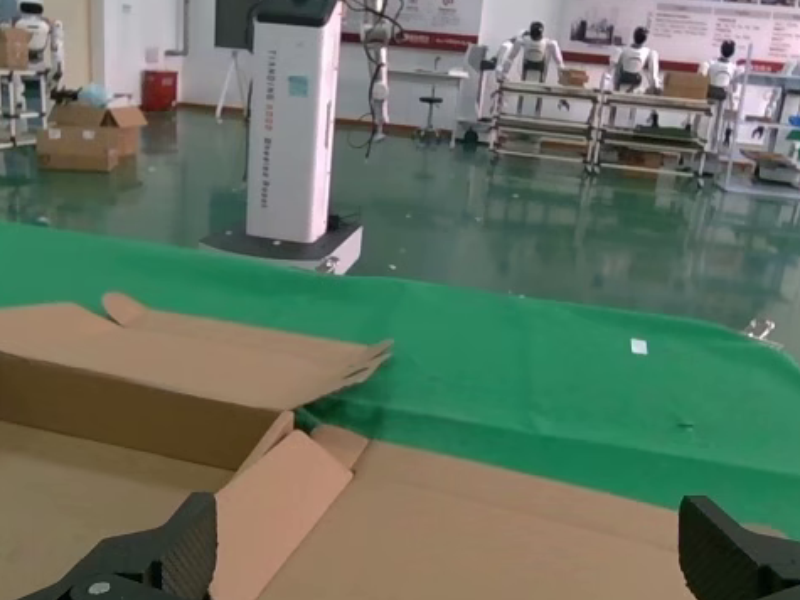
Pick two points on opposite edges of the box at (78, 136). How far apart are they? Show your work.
Actual size ~ 72.0 cm
Opposite edges: (39, 135), (138, 139)
Size in the image = sqrt((138 - 39)**2 + (139 - 135)**2) = 99 px
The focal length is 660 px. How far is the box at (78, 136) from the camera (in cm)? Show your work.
Distance = focal length * actual size / size in the image = 660 * 72.0 / 99 = 480.0 cm
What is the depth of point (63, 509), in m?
0.399
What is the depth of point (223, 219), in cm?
388.8
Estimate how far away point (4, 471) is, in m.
0.426
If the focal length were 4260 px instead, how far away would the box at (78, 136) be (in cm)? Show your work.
Distance = focal length * actual size / size in the image = 4260 * 72.0 / 99 = 3098.2 cm
